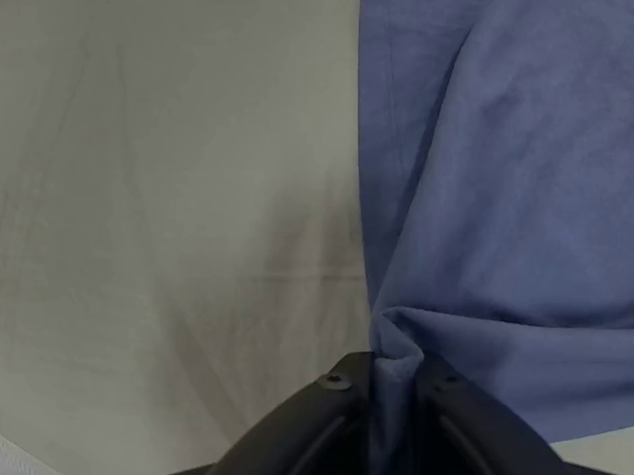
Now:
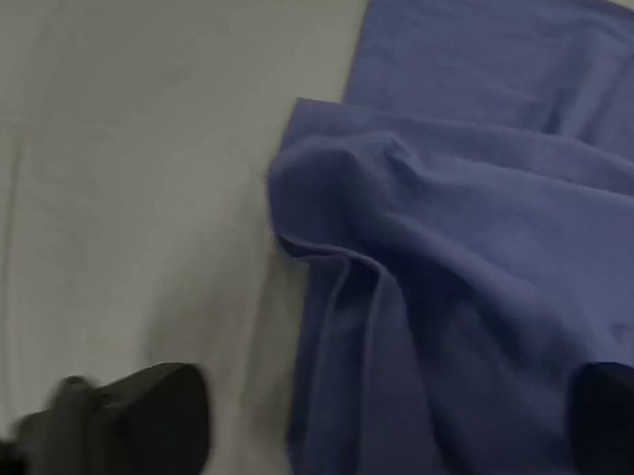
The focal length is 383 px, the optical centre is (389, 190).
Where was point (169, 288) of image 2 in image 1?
[272, 84]
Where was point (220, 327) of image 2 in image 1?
[311, 97]
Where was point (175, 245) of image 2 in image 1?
[272, 64]
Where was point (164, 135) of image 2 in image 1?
[248, 18]
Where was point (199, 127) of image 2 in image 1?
[272, 12]
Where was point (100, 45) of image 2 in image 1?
out of view
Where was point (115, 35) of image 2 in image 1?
out of view
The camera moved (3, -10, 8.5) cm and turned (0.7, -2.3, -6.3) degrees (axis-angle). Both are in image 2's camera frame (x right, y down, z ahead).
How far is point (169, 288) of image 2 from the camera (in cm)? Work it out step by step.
In image 1: (272, 84)
Lens distortion: too large to triangulate
Estimated depth ≈ 12.4 cm
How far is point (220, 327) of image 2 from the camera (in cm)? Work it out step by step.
In image 1: (311, 97)
Lens distortion: too large to triangulate
Estimated depth ≈ 12.0 cm
